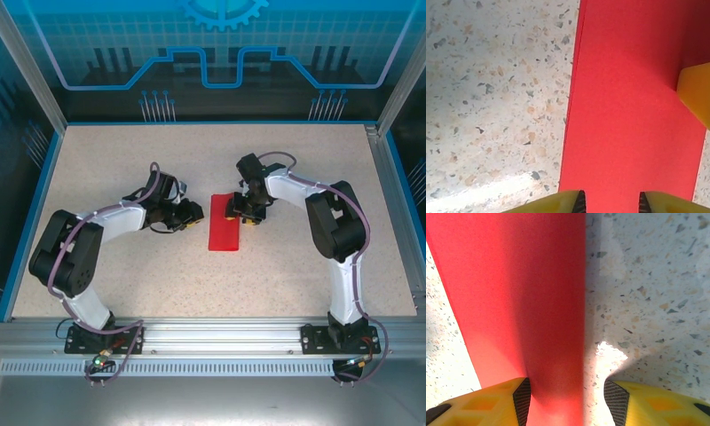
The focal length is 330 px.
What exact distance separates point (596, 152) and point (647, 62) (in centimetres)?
5.2

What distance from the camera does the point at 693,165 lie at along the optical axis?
0.219m

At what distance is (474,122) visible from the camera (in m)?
0.122

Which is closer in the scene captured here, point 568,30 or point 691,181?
point 568,30

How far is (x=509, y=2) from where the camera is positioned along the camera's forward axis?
11.7 centimetres

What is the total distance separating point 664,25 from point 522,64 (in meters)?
0.081

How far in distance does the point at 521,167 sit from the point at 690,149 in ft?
0.395

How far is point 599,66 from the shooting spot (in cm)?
14.9

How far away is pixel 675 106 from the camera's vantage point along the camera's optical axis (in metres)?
0.186

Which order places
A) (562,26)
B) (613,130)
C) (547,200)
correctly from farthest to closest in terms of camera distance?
(613,130) → (562,26) → (547,200)

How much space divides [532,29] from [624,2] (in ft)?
0.158

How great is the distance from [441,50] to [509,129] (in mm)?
39

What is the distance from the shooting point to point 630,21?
15.2 cm

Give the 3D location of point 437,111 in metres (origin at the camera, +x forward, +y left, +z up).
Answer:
(0.113, 0.042, -0.002)

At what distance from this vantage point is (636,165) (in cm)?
18.4

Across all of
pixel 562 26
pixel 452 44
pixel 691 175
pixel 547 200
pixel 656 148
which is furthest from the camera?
pixel 691 175

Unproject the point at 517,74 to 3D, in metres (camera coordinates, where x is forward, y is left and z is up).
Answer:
(0.127, 0.018, 0.012)

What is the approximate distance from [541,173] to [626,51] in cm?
6.8

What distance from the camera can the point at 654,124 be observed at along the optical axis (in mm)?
182

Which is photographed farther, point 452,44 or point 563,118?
point 563,118

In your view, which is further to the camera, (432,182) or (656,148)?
(656,148)

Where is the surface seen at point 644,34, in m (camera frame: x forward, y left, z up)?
(0.159, -0.038, 0.036)

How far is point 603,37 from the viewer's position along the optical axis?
146 millimetres
